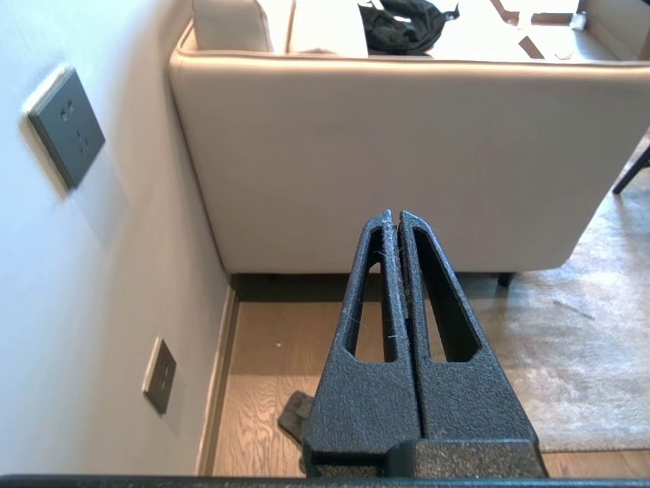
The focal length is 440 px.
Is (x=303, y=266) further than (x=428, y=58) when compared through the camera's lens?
Yes

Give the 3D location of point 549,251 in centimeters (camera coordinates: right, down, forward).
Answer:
(53.5, 1.9, 101.5)

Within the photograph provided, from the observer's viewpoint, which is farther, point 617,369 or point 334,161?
point 617,369

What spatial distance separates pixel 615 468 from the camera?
0.90 metres

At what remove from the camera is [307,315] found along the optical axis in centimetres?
117.1

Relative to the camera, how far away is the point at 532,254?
1024 millimetres

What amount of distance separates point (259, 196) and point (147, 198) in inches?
10.91

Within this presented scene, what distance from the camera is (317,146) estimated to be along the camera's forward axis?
0.80m

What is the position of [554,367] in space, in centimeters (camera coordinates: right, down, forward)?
(56.9, 30.5, 104.9)

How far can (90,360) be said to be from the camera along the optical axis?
19.14 inches

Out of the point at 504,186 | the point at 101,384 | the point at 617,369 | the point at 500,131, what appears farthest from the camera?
the point at 617,369

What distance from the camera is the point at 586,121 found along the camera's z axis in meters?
0.76

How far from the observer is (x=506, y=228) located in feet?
3.13

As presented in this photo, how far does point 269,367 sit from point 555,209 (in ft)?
2.45

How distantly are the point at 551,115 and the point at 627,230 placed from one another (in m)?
0.87

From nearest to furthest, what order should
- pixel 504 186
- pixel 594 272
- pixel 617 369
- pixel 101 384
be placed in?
pixel 101 384
pixel 504 186
pixel 617 369
pixel 594 272

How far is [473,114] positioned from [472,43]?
745 mm

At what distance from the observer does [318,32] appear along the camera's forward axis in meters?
0.82

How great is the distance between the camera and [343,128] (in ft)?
2.54

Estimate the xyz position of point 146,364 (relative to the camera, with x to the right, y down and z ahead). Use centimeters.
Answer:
(-24.7, 16.8, 63.0)

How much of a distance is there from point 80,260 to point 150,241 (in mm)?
184

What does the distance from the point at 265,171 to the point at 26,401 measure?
54.7cm

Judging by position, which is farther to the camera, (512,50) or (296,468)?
(512,50)
